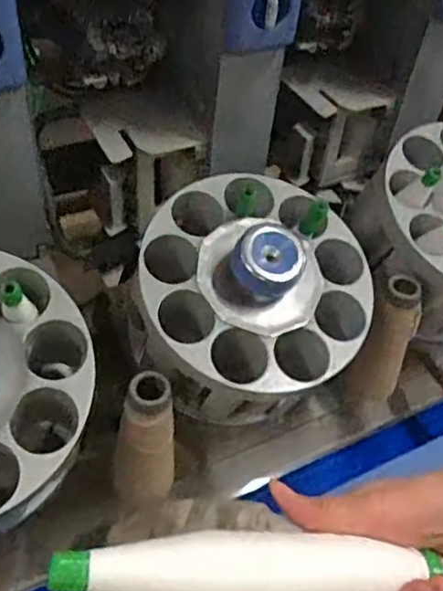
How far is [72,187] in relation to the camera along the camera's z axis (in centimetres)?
82.4

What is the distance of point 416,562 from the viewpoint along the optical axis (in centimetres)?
34.1

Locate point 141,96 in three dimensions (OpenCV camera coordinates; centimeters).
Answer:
(-9.9, -24.5, 76.0)

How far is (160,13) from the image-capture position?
68.5 centimetres

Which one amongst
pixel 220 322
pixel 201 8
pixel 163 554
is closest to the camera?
pixel 163 554

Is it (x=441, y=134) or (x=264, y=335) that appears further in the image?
(x=441, y=134)

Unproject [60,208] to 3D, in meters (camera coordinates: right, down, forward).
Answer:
(-0.216, -0.117, 0.838)

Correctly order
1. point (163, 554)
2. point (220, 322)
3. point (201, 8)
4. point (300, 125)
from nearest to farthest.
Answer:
point (163, 554) → point (220, 322) → point (201, 8) → point (300, 125)

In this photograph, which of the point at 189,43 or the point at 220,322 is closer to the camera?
the point at 220,322

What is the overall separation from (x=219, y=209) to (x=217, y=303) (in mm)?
112

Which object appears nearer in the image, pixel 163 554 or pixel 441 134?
pixel 163 554

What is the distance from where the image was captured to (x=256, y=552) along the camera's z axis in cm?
32.4

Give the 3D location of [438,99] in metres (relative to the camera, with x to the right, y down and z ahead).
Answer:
(0.393, -0.355, 1.125)

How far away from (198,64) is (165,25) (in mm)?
64

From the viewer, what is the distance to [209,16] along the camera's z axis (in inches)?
27.30

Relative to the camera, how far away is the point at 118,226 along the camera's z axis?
0.866 meters

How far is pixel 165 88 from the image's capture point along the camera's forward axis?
2.489 ft

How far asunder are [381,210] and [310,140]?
288mm

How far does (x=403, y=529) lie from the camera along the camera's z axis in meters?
0.349

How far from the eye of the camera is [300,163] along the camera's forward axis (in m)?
1.029

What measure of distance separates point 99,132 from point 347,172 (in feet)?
1.501

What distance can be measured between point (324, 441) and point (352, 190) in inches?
21.51

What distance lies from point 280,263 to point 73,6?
37.1cm
